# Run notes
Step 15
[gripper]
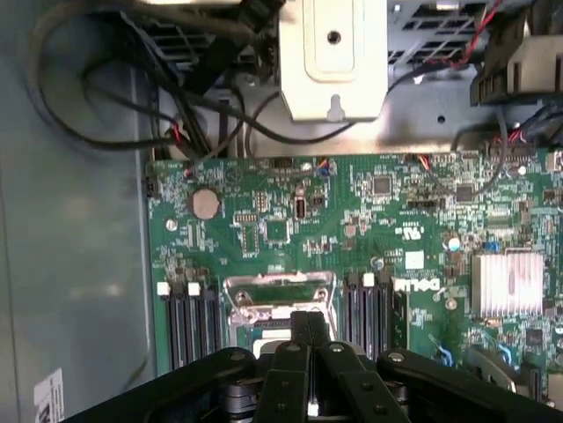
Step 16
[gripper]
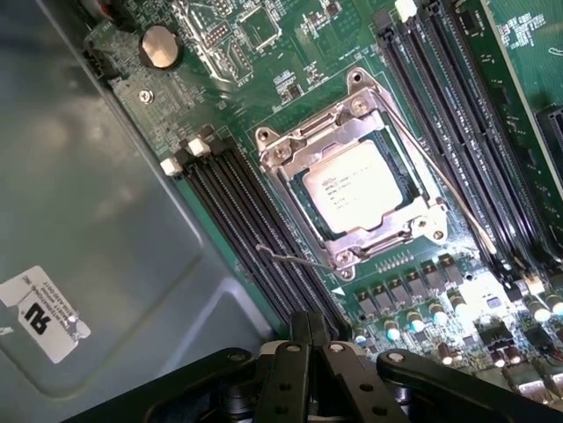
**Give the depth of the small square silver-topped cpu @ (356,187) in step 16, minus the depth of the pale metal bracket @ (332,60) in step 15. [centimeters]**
3 centimeters

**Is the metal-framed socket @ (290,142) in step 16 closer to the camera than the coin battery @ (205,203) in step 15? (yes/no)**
yes

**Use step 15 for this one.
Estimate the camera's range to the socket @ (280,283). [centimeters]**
approx. 24 centimeters

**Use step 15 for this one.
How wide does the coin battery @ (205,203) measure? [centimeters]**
approx. 2 centimeters

